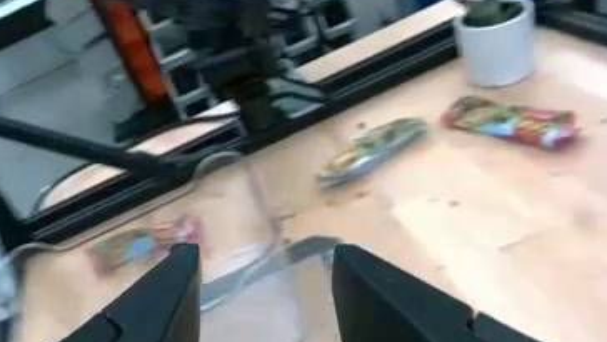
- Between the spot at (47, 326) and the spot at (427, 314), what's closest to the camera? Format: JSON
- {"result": "spot at (427, 314)"}
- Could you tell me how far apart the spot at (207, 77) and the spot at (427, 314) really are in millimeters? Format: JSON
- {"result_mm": 593}
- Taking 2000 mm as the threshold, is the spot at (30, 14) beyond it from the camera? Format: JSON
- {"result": true}
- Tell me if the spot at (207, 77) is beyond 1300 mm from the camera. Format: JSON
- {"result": false}
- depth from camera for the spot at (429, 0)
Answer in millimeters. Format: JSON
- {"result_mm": 2730}
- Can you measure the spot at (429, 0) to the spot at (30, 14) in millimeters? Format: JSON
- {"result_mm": 2806}
